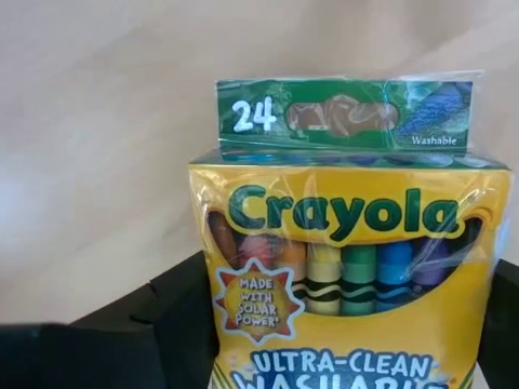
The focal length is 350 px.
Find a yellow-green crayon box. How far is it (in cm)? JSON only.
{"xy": [349, 203], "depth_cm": 7.5}
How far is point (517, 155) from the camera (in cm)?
10.8
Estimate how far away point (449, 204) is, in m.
0.075
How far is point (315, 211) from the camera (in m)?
0.076
